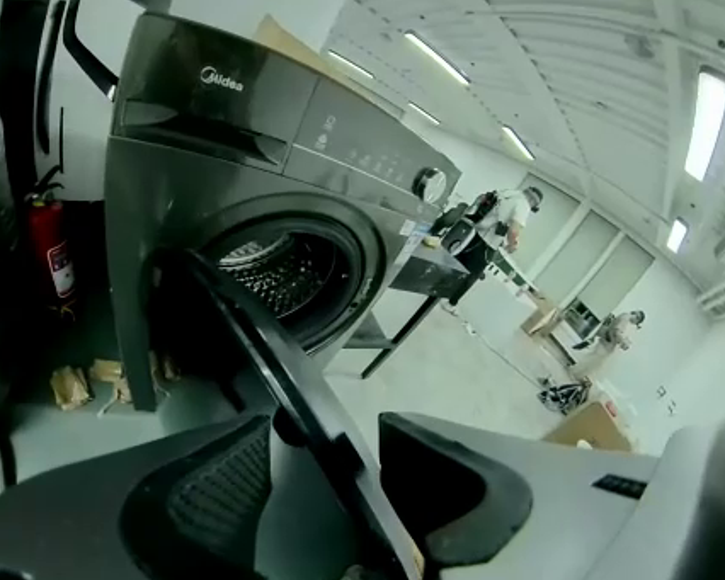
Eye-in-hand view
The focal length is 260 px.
the spot at (407, 342) depth value = 78.2 inches
the spot at (295, 230) depth value = 14.9 inches
the spot at (160, 187) depth value = 8.8 inches
the spot at (130, 111) depth value = 6.3 inches
the spot at (220, 252) depth value = 13.0 inches
